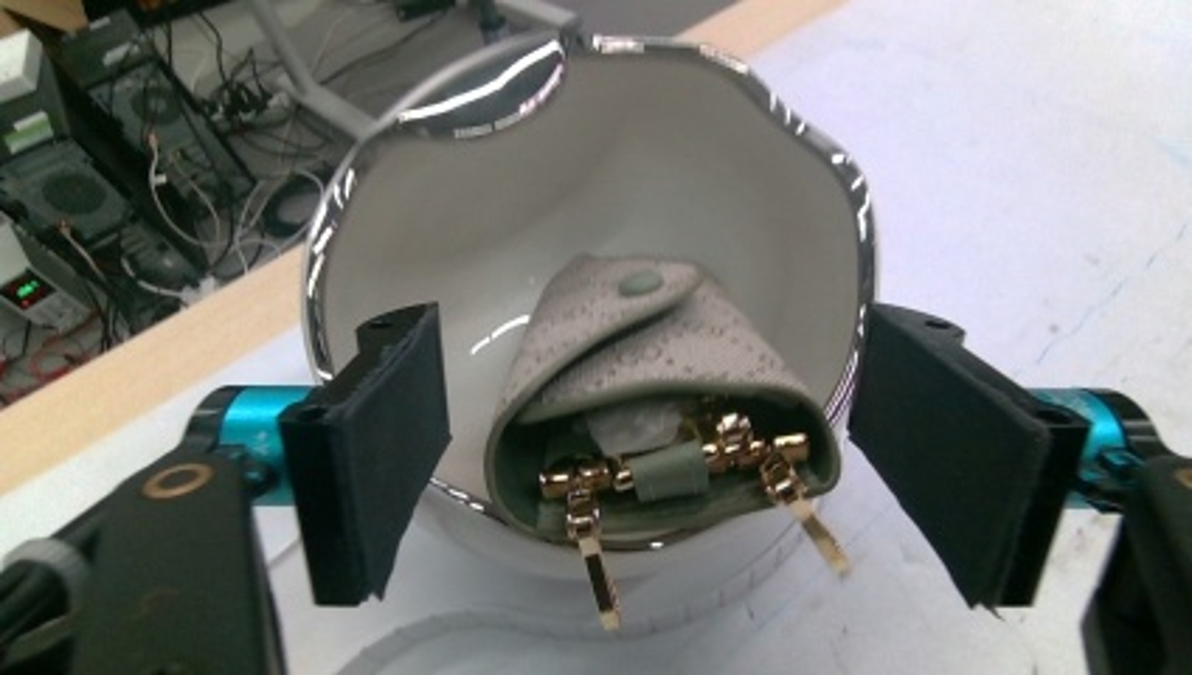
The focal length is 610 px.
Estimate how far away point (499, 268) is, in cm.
18.9
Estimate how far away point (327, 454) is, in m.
0.070
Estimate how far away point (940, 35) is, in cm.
31.6
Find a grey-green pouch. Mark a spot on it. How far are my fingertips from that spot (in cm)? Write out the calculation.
Where the fingertips would meet: at (648, 378), depth ≈ 11.4 cm
Grey-green pouch: at (642, 350), depth ≈ 11.7 cm
Forward = object depth - fingertip depth = 11.7 - 11.4 = 0.3 cm
Right of the fingertips ≈ -0.1 cm
Down from the fingertips ≈ -0.5 cm
Total distance = sqrt(forward^2 + right^2 + down^2) = sqrt(0.3^2 + (-0.1)^2 + (-0.5)^2) = 0.6 cm
